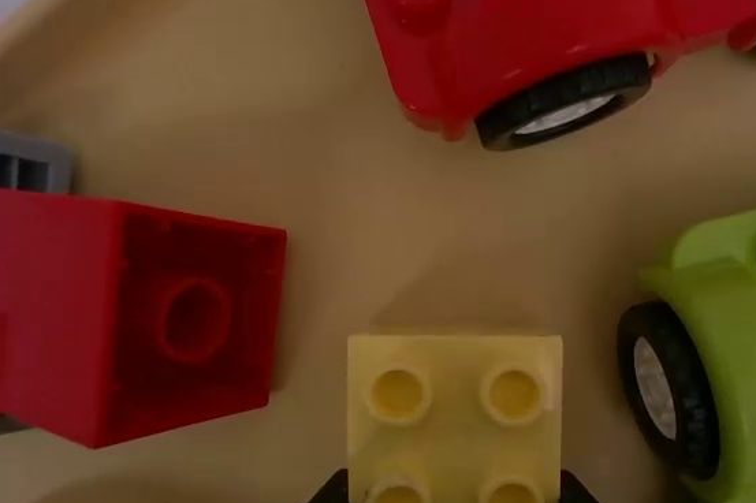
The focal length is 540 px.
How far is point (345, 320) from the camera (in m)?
0.102
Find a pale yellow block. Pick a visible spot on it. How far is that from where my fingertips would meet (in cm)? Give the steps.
Where the fingertips would meet: at (449, 500), depth ≈ 9.5 cm
Pale yellow block: at (454, 418), depth ≈ 8.1 cm
Ahead = object depth − fingertip depth = 8.1 − 9.5 = -1.4 cm
Right of the fingertips ≈ 0.1 cm
Down from the fingertips ≈ -1.8 cm
Straight-line distance = √(ahead² + right² + down²) = √((-1.4)² + 0.1² + (-1.8)²) = 2.3 cm
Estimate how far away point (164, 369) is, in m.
0.079
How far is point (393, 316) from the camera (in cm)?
10.1
